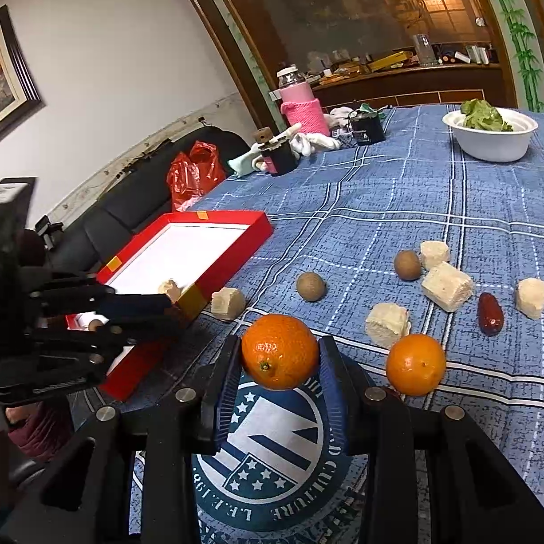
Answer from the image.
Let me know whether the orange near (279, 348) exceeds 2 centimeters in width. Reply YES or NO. YES.
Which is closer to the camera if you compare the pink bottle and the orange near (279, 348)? orange
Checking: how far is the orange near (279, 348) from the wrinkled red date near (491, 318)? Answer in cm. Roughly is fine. 12
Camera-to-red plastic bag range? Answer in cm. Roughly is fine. 87
